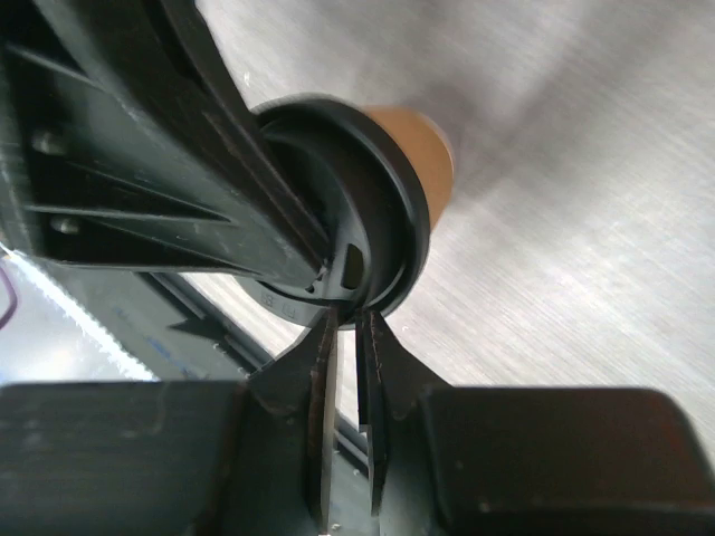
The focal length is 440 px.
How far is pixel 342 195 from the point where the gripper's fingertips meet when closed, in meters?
0.04

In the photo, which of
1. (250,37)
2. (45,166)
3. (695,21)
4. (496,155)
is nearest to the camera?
(45,166)

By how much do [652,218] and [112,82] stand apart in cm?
20.8

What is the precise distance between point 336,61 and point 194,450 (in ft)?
0.74

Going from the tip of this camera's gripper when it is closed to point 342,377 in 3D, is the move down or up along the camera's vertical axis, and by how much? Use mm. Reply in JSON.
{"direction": "down", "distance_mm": 63}

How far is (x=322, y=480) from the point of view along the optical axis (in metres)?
0.09

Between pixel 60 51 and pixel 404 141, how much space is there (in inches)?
4.66

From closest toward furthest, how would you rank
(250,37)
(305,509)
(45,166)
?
(305,509) → (45,166) → (250,37)

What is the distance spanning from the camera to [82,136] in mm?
101

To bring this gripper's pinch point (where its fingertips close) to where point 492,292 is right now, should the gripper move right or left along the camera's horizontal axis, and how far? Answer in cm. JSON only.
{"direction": "right", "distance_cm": 7.6}

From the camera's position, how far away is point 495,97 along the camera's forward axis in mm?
199

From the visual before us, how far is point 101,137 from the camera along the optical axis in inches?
3.97

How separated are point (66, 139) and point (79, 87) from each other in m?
0.02

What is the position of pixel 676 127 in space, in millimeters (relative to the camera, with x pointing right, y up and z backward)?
(128, 56, -174)

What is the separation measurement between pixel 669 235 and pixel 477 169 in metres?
0.09

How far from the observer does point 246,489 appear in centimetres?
4.6

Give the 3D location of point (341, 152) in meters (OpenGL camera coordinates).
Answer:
(-0.006, 0.036, -0.135)

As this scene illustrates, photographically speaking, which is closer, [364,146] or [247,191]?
[247,191]

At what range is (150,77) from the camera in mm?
84

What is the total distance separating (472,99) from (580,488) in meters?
0.20

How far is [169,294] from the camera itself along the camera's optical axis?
0.38 meters

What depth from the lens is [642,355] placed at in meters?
0.22

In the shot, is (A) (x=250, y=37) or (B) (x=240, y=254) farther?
(A) (x=250, y=37)

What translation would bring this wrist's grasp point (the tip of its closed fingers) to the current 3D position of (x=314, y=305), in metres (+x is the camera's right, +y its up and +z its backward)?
(-0.013, 0.004, -0.010)

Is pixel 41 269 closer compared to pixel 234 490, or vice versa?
pixel 234 490

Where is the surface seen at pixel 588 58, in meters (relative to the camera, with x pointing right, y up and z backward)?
(0.094, 0.086, -0.178)

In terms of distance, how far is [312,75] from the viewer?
0.23m
